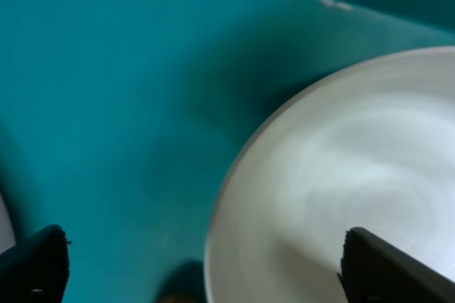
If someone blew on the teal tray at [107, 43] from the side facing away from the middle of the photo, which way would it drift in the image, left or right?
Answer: Right
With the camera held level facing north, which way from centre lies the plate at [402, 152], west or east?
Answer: East
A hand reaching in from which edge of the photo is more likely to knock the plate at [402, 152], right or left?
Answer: Right
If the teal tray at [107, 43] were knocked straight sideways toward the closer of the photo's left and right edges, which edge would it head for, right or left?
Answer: Left
